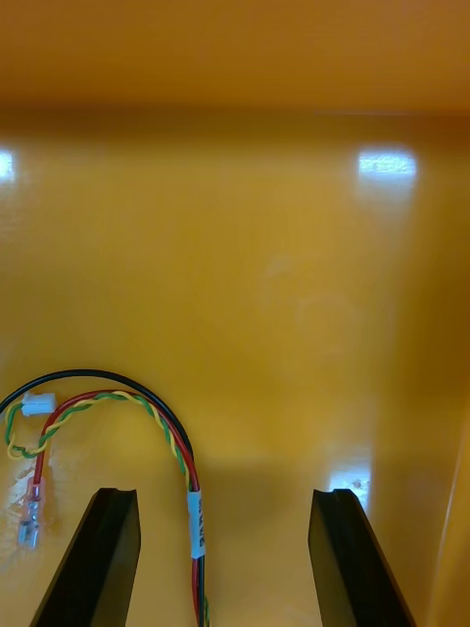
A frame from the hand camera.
Along the camera's viewing axis, the point at (397, 497) is 127 millimetres out.
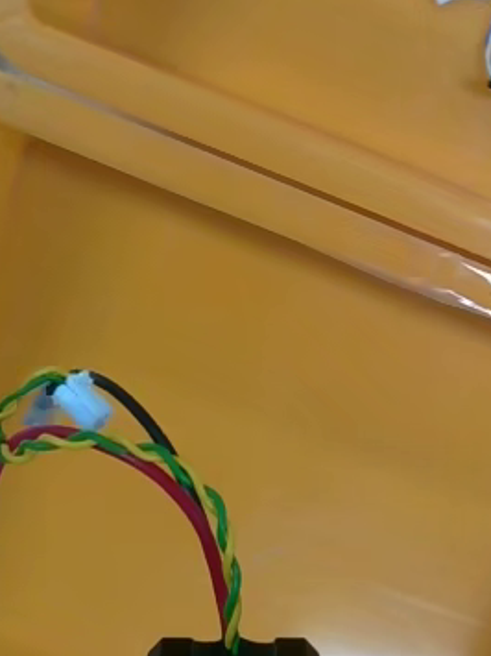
Along the camera's viewing axis, the point at (250, 320) is 302 millimetres out.
